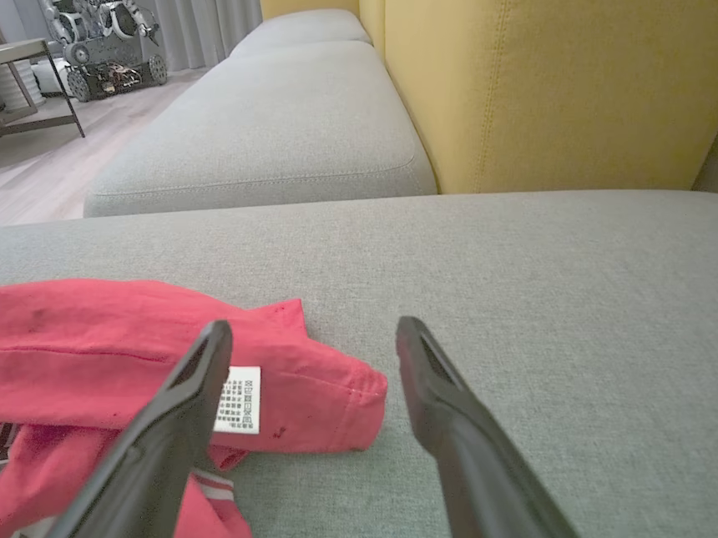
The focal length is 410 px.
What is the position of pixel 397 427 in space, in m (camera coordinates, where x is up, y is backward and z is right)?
(-0.081, -0.208, 0.020)

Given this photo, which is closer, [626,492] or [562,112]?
[626,492]

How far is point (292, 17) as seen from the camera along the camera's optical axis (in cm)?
234.2

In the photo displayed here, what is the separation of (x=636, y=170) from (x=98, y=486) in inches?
25.56

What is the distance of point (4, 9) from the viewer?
2767mm

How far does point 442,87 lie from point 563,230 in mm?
359

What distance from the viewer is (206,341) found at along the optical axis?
0.095m

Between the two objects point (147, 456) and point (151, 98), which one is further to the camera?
point (151, 98)

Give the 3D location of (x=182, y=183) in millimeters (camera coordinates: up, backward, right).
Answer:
(128, -598, -264)

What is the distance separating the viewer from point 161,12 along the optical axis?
125.44 inches

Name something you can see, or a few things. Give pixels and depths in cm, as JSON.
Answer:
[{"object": "yellow backrest", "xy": [567, 65], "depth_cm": 48.3}, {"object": "white label", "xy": [237, 398], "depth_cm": 16.1}, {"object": "garment", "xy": [49, 348], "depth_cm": 15.6}]

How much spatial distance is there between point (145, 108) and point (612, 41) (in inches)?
103.79

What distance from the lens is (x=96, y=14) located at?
280.1 centimetres

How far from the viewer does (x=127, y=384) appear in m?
0.159

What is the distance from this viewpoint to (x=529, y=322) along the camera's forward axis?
10.52 inches

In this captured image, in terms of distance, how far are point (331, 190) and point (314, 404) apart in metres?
0.459

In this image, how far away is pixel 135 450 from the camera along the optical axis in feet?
0.209

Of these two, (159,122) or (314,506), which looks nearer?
(314,506)
